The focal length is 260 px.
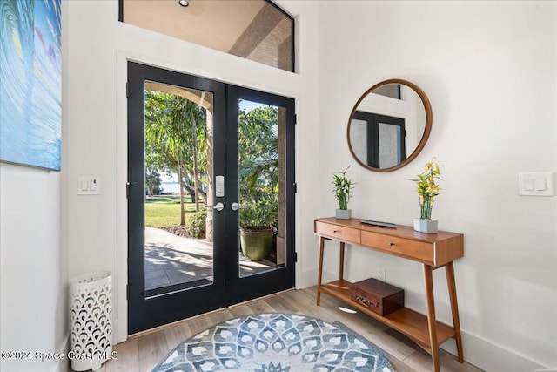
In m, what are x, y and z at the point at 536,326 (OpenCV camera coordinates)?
(1.47, 0.80, 1.46)

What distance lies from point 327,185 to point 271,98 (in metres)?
1.14

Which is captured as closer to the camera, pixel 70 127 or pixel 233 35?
pixel 70 127

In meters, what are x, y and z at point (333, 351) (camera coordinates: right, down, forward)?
(0.39, 1.17, 1.81)

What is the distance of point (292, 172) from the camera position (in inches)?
114

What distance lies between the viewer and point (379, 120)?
234 cm

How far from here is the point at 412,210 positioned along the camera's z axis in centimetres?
208

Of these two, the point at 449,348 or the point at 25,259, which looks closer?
the point at 25,259

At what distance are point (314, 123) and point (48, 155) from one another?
8.00 ft

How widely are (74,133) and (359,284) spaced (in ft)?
8.16

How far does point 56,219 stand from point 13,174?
68cm

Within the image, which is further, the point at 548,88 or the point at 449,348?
the point at 449,348

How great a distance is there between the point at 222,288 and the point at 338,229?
4.01 ft

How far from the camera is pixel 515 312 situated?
1.54 m

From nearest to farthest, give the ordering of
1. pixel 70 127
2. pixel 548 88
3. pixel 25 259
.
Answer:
pixel 25 259 < pixel 548 88 < pixel 70 127

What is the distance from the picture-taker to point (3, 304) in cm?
91

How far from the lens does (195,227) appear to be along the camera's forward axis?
236cm

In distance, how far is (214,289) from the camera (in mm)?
2371

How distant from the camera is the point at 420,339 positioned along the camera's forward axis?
1.65 m

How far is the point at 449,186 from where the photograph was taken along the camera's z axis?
1839 mm

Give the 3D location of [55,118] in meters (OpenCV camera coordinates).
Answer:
(-1.22, -0.37, 1.40)

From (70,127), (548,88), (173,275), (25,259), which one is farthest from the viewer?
(173,275)

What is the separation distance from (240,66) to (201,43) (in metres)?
0.41
